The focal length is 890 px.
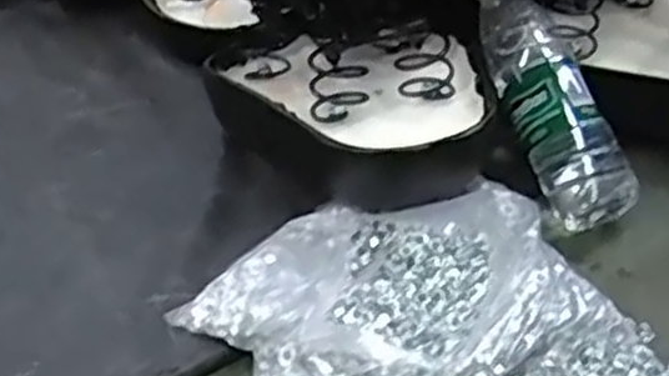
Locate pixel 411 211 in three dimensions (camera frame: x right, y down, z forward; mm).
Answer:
(54, 16, 621)

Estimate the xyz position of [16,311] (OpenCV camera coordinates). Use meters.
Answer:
(-0.209, 0.081, 0.621)

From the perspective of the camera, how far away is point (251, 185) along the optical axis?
727mm

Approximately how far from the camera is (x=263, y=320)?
0.537 m

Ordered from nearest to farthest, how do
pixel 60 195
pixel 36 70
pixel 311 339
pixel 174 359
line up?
1. pixel 311 339
2. pixel 174 359
3. pixel 60 195
4. pixel 36 70

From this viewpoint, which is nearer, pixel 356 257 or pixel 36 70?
pixel 356 257

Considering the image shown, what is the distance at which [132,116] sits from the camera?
2.673 feet

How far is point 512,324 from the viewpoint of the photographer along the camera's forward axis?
550 millimetres

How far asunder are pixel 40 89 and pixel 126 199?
21.6 centimetres

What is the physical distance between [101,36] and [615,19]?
1.715 ft

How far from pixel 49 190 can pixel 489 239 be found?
35.4 cm

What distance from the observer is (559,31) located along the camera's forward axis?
752 mm

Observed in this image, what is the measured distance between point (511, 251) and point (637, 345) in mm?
99

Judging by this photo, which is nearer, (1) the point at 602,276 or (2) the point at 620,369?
(2) the point at 620,369

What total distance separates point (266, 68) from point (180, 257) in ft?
0.607

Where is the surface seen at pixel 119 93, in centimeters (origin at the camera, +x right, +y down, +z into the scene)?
(-19.9, -8.9, 85.2)

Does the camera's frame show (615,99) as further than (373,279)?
Yes

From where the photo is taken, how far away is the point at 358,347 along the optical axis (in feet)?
1.689

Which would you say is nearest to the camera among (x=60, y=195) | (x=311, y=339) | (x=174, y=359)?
(x=311, y=339)

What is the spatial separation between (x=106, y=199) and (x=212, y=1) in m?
0.265

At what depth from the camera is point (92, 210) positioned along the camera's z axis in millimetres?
704

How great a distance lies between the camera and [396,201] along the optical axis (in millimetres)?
637

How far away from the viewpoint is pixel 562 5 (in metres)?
0.729
